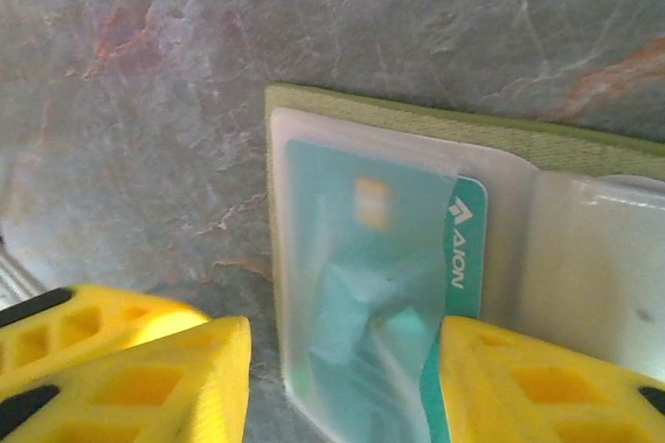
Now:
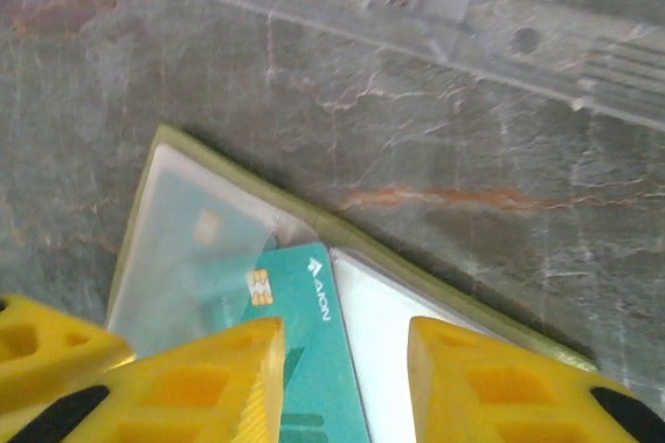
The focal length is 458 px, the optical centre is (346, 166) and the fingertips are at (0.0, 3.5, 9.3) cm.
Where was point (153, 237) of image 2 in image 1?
[303, 238]
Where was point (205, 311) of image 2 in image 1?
[381, 318]
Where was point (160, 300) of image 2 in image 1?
[322, 318]
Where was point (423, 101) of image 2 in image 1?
out of view
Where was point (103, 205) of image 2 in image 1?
[229, 217]
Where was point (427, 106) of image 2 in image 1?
out of view
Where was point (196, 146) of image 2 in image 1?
[317, 96]
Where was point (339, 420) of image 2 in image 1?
out of view
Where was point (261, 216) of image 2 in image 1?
[432, 165]
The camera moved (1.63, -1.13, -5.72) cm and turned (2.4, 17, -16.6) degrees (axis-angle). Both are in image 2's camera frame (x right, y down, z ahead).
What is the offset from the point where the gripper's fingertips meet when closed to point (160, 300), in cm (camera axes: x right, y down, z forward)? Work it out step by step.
In image 1: (322, 318)
Lens distortion: small
With the camera's turn undone = (322, 318) rotated by (-2.4, -17, 16.6) degrees = (129, 317)
Disparity in x = 129 − 160 = -31 px
Pixels from centre = 129 − 346 = -217 px
Depth = (focal length × move right − pixels from centre × move ahead) ÷ disparity = (458 × 1.63 − (-217) × (-5.72)) ÷ (-31) = (746.54 − 1241.24) ÷ (-31) = -494.7 ÷ (-31) = 16.0 cm
Right of the camera = (x − centre x) × depth ÷ focal length = (160 − 346) × 16.0 ÷ 458 = -6.5 cm
Down from the camera = (y − centre y) × depth ÷ focal length = (300 − 166) × 16.0 ÷ 458 = 4.7 cm
From the fingertips = (right, down, depth) − fingertips = (-6.5, 4.7, 16.0) − (0.0, 3.5, 9.3) = (-6.5, 1.2, 6.7) cm
Between the fingers? no
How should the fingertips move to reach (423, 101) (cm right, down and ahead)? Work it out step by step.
In image 1: out of view, so can't triangulate
Depth ≈ 12.9 cm
Right of the camera = (x − centre x) × depth ÷ focal length = (423 − 346) × 12.9 ÷ 458 = 2.2 cm
Down from the camera = (y − centre y) × depth ÷ focal length = (101 − 166) × 12.9 ÷ 458 = -1.8 cm
From the fingertips = (right, down, depth) − fingertips = (2.2, -1.8, 12.9) − (0.0, 3.5, 9.3) = (2.2, -5.3, 3.6) cm
Between the fingers? no
